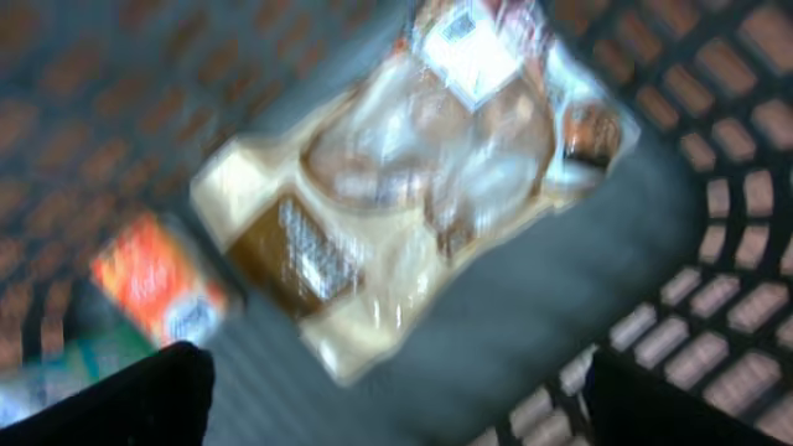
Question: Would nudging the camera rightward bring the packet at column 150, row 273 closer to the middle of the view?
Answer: No

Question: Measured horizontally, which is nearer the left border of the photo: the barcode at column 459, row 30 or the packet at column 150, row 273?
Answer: The packet

